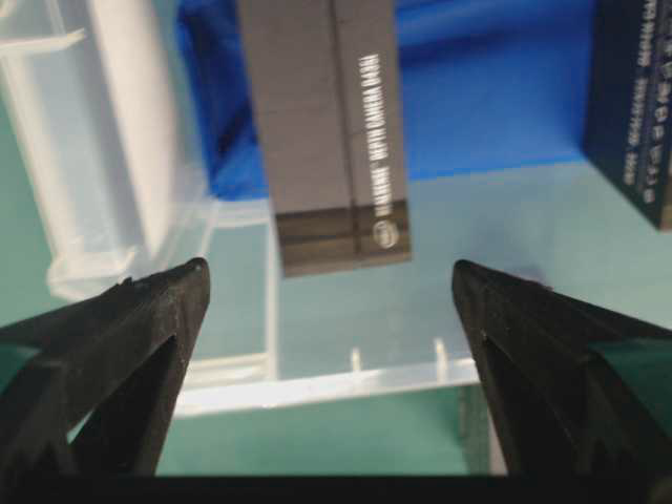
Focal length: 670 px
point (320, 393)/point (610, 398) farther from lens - point (320, 393)
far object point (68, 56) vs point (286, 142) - point (286, 142)
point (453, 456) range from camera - 47.1 cm
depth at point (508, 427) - 12.9 cm
